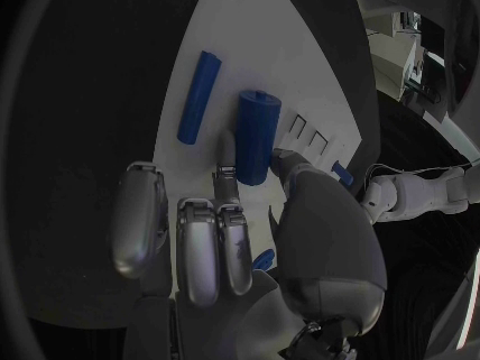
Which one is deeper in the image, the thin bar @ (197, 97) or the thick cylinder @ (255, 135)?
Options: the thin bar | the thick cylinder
the thick cylinder
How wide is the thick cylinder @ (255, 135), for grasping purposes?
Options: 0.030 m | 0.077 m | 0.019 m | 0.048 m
0.030 m
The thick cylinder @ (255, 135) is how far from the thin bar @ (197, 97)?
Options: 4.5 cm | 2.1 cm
4.5 cm
